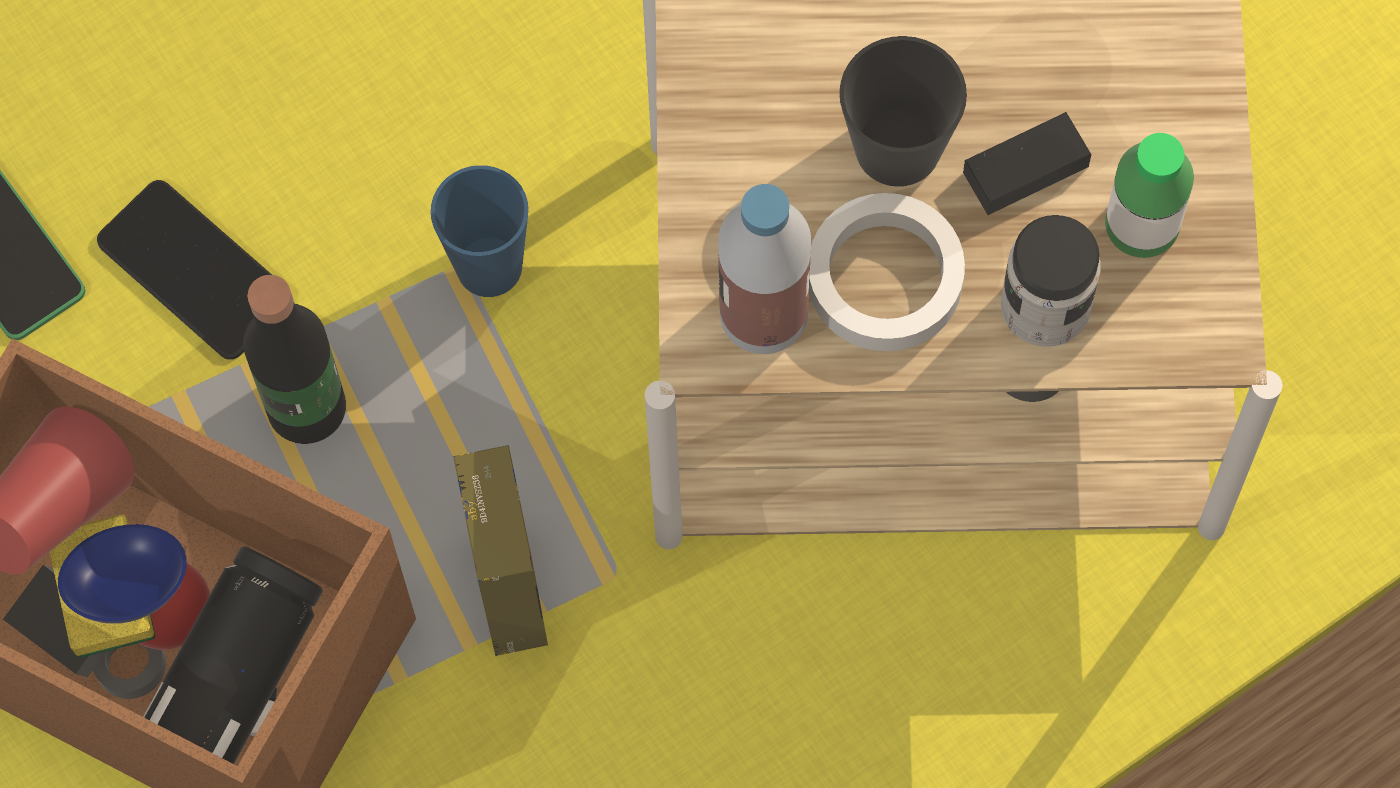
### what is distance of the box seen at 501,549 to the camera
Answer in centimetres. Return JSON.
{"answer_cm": 255}

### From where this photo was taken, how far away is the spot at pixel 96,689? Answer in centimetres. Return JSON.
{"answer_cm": 271}

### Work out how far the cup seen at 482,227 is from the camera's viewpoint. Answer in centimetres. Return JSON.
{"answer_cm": 281}

